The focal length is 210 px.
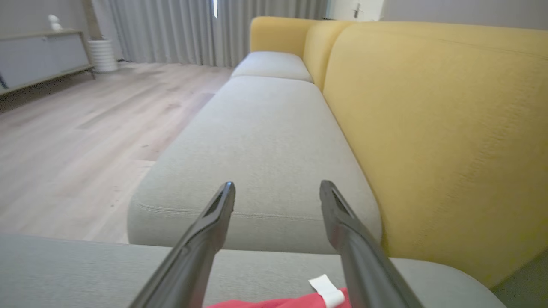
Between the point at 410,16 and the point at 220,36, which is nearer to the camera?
the point at 410,16

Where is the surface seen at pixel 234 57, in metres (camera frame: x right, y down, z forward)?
(-0.588, -1.688, 3.097)

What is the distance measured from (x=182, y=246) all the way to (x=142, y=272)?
0.894 ft

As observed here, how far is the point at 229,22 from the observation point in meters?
2.865

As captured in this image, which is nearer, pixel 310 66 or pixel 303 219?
pixel 303 219

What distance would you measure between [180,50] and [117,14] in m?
0.914

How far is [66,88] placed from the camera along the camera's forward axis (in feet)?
6.512

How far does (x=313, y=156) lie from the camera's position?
21.86 inches

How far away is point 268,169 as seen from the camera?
1.605ft

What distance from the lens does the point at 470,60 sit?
12.60 inches

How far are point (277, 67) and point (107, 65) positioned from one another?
233.0 cm

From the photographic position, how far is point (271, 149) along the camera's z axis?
55.6 cm

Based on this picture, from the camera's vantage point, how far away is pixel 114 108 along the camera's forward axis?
1642 millimetres

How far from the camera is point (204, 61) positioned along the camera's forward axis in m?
3.146

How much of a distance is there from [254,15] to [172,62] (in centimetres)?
138.4

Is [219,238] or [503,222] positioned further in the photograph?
[503,222]

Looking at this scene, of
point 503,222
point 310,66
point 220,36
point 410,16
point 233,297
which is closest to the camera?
point 233,297

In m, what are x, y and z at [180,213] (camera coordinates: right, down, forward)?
(-0.184, 0.084, 0.413)

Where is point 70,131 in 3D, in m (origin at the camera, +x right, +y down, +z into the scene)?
(-1.309, -0.251, 1.302)

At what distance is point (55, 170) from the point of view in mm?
989

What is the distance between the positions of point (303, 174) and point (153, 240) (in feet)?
1.121

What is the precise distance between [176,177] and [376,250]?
1.517 ft

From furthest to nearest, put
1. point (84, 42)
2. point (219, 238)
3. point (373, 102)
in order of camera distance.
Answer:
point (84, 42)
point (373, 102)
point (219, 238)
